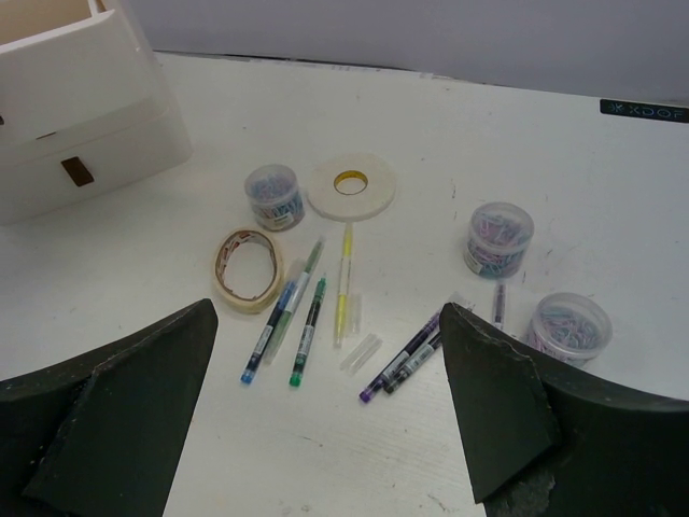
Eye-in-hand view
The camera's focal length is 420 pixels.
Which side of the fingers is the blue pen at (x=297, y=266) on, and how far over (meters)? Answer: 0.047 meters left
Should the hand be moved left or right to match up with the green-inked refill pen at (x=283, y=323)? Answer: left
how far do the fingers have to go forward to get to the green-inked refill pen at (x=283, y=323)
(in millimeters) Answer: around 138 millimeters
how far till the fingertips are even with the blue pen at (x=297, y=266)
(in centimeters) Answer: around 20.9 centimeters
